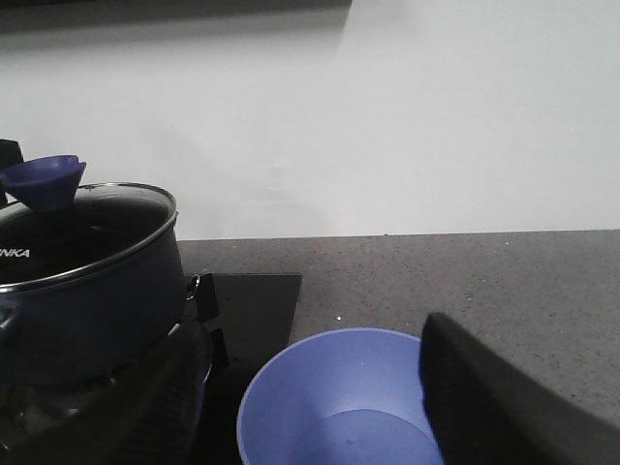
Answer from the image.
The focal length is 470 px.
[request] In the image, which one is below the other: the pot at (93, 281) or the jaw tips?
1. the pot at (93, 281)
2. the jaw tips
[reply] 2.
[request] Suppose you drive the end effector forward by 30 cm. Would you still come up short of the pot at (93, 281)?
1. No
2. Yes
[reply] 1.
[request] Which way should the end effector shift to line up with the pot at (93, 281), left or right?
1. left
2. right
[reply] 1.
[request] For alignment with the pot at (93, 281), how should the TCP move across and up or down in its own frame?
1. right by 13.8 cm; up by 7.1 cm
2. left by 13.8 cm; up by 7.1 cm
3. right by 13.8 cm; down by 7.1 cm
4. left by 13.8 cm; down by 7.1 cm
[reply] 4.
